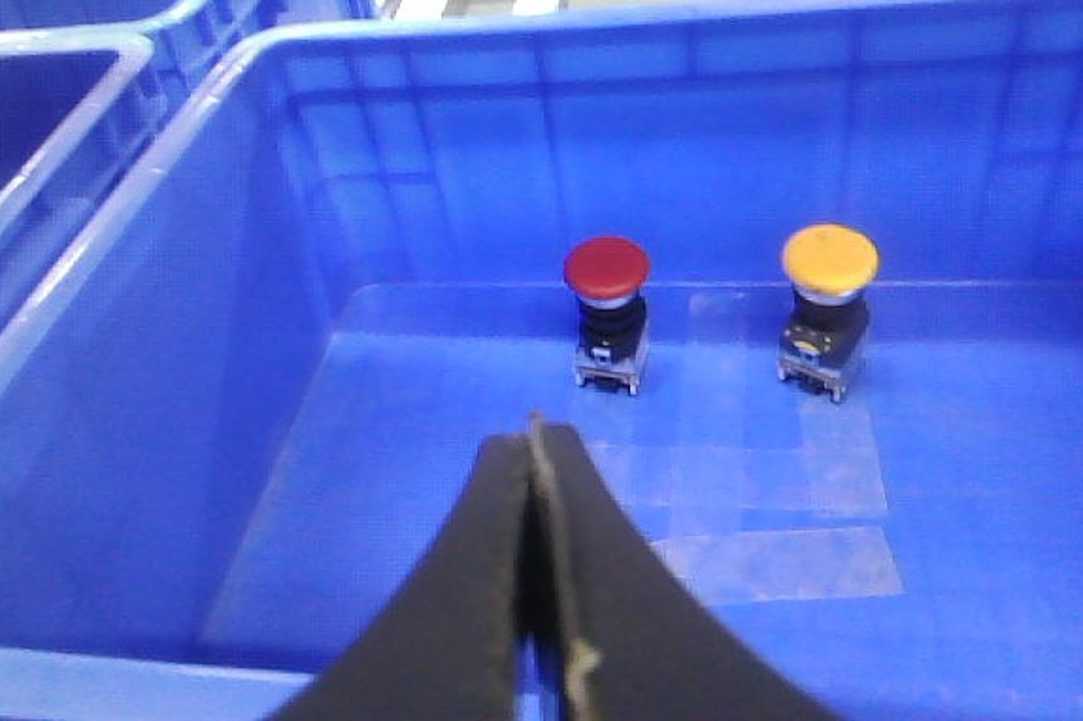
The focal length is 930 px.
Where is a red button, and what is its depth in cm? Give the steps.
Position in the image: (608, 267)
Endpoints: (565, 268), (649, 268)
Size in the image = 649 - 565 = 84 px
Physical size ~ 3.8 cm
Distance from the camera = focal length * physical size / size in the image = 930 * 3.8 / 84 = 42.1 cm
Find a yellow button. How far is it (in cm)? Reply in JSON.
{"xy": [831, 259], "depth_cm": 39.4}
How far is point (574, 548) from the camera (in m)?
0.084
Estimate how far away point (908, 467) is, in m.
0.403
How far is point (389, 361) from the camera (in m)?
0.493
